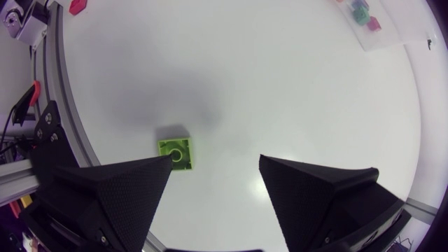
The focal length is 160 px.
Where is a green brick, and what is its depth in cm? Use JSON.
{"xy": [175, 152], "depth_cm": 14.8}
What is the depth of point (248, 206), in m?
0.171
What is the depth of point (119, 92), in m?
0.165
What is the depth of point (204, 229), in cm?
16.8
